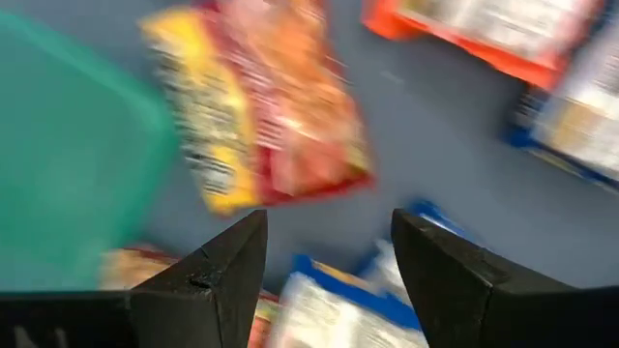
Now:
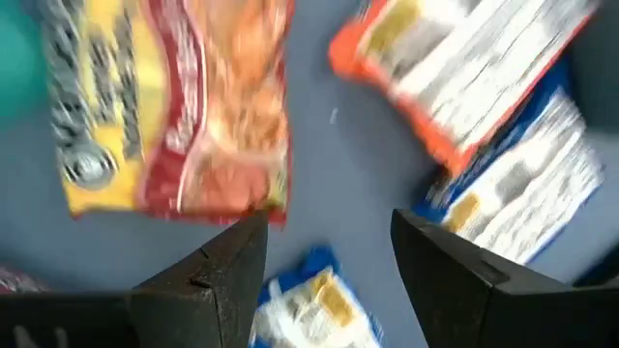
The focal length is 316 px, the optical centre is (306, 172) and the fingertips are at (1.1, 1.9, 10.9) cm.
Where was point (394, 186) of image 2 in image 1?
[479, 120]
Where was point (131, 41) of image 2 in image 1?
[218, 81]
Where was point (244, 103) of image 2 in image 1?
[307, 96]
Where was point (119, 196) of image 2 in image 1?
[244, 194]
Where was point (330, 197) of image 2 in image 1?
[414, 151]
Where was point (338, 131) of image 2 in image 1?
[402, 89]
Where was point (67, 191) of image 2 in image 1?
[205, 199]
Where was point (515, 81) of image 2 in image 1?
out of view
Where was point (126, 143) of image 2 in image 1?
[237, 154]
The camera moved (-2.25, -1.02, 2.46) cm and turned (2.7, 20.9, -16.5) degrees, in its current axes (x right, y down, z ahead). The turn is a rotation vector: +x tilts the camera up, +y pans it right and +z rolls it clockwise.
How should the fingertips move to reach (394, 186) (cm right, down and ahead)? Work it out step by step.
Same point in image 1: (479, 120)
Lens distortion: small
With the camera's turn undone = (479, 120) rotated by (-2.7, -20.9, 16.5) degrees = (355, 170)
Disparity in x = 355 - 394 = -39 px
Pixels from centre = 355 - 306 = 49 px
Depth = (focal length * move right - pixels from centre * move ahead) / disparity = (316 * (-2.25) - 49 * 2.46) / (-39) = (-711 - 120.54) / (-39) = -831.54 / (-39) = 21.3 cm
Right of the camera = (x - centre x) * depth / focal length = (394 - 306) * 21.3 / 316 = 5.9 cm
Down from the camera = (y - centre y) * depth / focal length = (186 - 172) * 21.3 / 316 = 0.9 cm
From the fingertips = (right, down, depth) - fingertips = (5.9, 0.9, 21.3) - (1.1, 1.9, 10.9) = (4.8, -1.0, 10.4) cm
Between the fingers? no
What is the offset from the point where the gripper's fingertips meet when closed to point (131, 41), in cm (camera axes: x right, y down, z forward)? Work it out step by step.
Same point in image 1: (218, 81)
Lens distortion: small, but the shift is too small to rely on once the turn is undone
Estimated depth: about 13.0 cm
Right of the camera = (x - centre x) * depth / focal length = (131 - 306) * 13.0 / 316 = -7.2 cm
Down from the camera = (y - centre y) * depth / focal length = (41 - 172) * 13.0 / 316 = -5.4 cm
From the fingertips = (right, down, depth) - fingertips = (-7.2, -5.4, 13.0) - (1.1, 1.9, 10.9) = (-8.3, -7.3, 2.1) cm
Between the fingers? no
